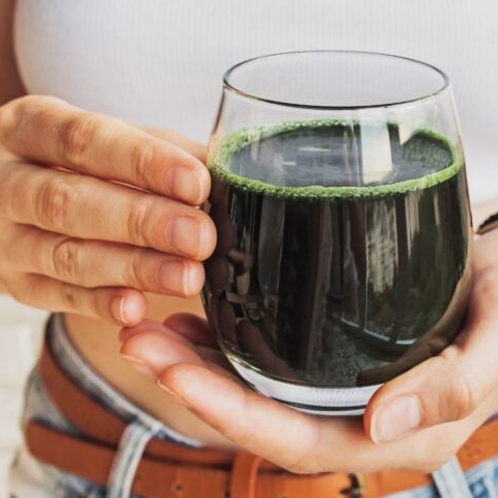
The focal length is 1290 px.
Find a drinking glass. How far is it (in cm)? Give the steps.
Pixel: (336, 225)
Endpoints: (327, 412), (342, 51)
Apparent size = sqrt((342 - 327)**2 + (412 - 51)**2) = 361 px
True size ~ 10.0 cm
Depth = focal length * true size / apparent size = 1290 * 10.0 / 361 = 35.7 cm
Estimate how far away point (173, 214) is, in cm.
36.1
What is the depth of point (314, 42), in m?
0.486
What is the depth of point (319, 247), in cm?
34.7
